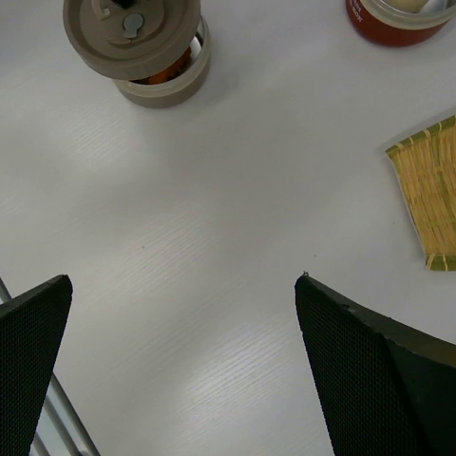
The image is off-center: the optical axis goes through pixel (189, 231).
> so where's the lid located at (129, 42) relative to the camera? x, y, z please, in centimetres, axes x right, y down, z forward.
(-4.9, -15.5, 30.3)
